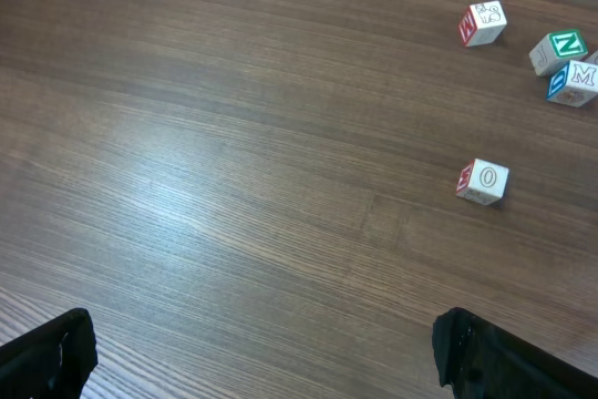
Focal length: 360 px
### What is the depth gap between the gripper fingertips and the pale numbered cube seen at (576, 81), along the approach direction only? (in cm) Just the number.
29.9

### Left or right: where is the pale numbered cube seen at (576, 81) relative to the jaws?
right

